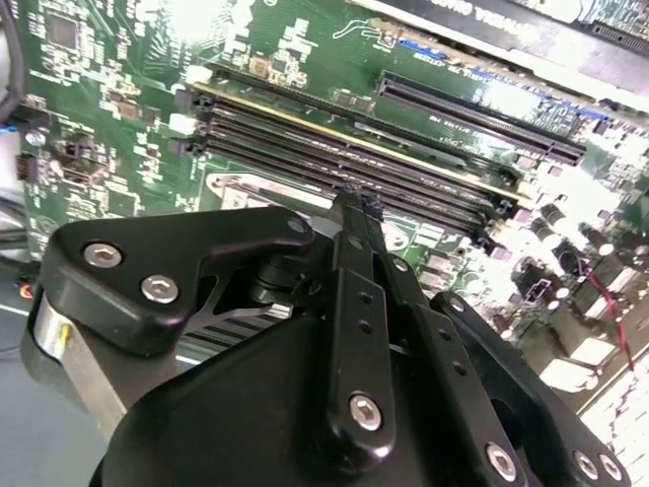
- farther of the spot at (311, 278) and the spot at (347, 28): The spot at (347, 28).
- deeper object, the spot at (89, 84) vs the spot at (173, 272): The spot at (89, 84).
- distance the spot at (155, 75) to the spot at (347, 28): 83 millimetres.
- 3D distance between the spot at (270, 29) and the spot at (22, 222): 183 millimetres.
